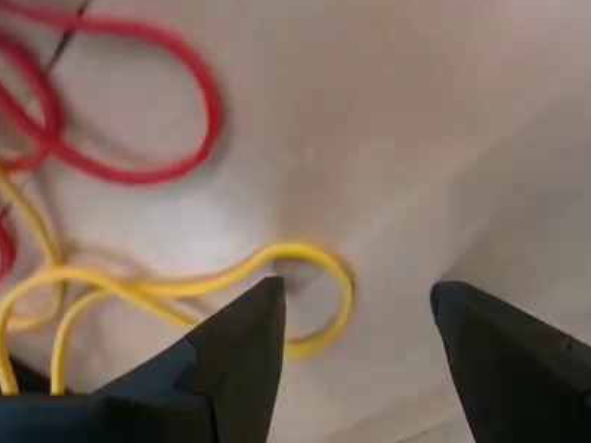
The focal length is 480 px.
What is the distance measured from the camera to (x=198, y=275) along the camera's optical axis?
0.108 meters

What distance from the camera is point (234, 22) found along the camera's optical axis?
0.078 meters

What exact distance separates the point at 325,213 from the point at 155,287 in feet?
0.145

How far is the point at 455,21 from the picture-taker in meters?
0.072

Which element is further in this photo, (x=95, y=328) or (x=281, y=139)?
(x=95, y=328)

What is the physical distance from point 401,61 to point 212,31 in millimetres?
31

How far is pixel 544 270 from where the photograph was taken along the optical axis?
9.4 cm

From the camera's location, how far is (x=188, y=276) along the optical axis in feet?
0.354

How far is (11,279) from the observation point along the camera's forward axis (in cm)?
12.0

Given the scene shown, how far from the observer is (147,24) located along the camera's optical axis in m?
0.080

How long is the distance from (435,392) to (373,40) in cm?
8.5

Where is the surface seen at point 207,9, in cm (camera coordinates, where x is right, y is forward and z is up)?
(-1.4, 7.7, 3.4)

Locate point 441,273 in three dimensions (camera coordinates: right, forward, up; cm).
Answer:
(3.0, 9.8, -1.1)

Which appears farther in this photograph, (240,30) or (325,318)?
(325,318)

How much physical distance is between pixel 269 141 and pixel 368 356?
2.27 inches

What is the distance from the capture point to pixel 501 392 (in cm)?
7.6

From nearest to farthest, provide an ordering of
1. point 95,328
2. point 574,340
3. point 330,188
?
1. point 574,340
2. point 330,188
3. point 95,328

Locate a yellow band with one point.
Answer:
(296, 250)
